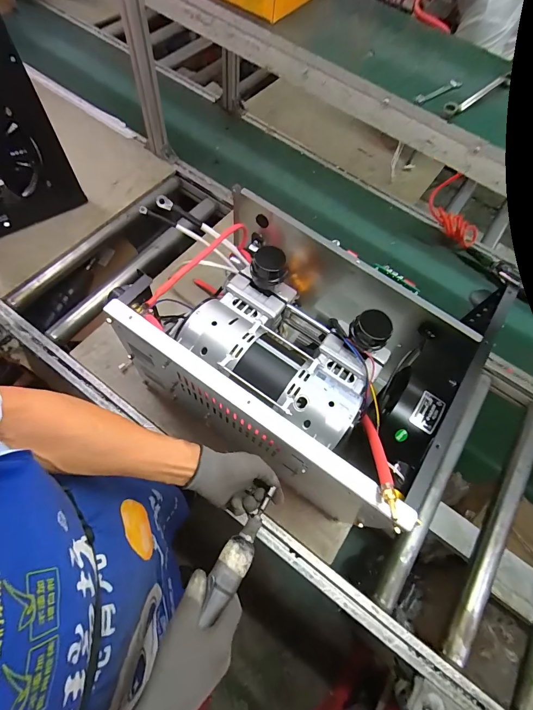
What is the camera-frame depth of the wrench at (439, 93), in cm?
62.8
